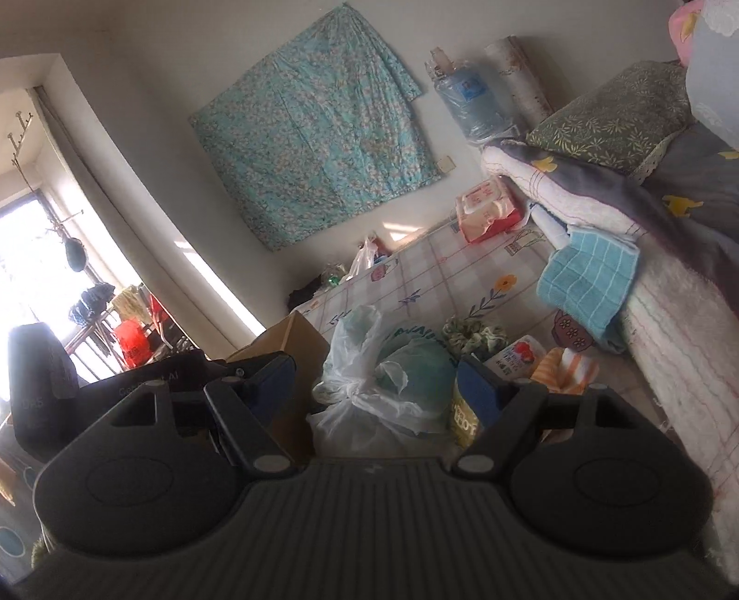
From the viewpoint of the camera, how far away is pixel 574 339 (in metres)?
0.33

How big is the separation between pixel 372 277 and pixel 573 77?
185.8 centimetres

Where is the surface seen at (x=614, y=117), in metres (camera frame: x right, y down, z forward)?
(0.417, -0.304, 0.418)

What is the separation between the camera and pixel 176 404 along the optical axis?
0.07 meters

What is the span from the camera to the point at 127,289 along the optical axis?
2.57 meters

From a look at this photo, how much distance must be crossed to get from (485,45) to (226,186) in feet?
6.18

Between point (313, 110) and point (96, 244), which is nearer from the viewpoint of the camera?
point (313, 110)

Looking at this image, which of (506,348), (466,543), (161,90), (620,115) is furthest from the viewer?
(161,90)

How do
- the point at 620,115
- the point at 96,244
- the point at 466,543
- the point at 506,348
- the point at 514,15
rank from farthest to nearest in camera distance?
the point at 96,244
the point at 514,15
the point at 620,115
the point at 506,348
the point at 466,543

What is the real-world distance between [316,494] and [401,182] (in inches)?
82.81

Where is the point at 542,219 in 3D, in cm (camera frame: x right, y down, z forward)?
(27.8, -12.7, 49.7)

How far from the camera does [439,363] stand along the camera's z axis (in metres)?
0.35

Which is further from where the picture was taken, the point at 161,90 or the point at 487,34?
the point at 161,90

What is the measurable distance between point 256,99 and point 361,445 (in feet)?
7.12

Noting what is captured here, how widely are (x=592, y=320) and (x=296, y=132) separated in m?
2.06

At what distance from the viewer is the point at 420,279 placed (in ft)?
2.16

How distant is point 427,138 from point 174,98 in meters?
1.76

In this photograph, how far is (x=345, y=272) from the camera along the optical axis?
2.25 metres

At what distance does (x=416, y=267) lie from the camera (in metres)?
0.71

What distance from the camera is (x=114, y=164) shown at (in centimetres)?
149.2

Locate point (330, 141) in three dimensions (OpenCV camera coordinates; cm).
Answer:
(-24.0, -95.5, 193.7)

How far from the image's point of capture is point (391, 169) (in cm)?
197.9

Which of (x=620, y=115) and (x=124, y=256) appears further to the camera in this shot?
(x=124, y=256)
